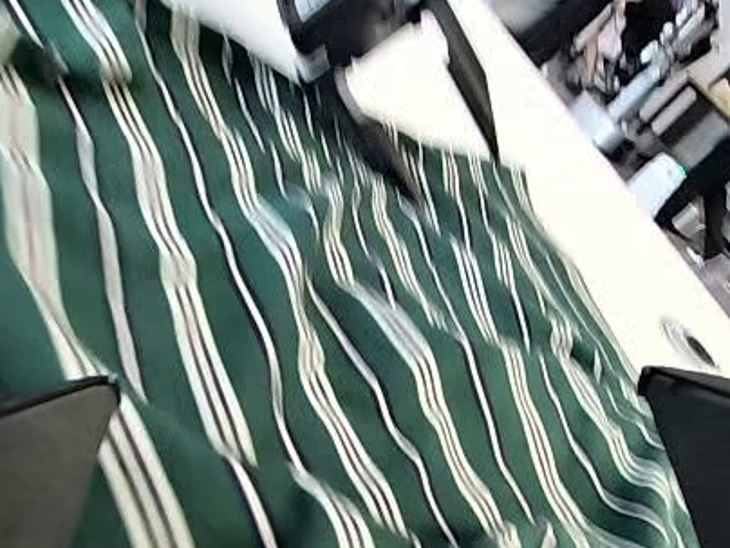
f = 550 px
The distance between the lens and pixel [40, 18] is 21.9 cm.
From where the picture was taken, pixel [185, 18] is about 28.2 cm away.
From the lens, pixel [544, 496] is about 19.5 cm away.
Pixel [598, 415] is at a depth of 25.8 cm.
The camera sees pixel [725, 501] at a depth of 7.0 cm.
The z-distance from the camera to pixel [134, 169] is 20.1 cm.
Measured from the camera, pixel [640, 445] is 25.3 cm away.
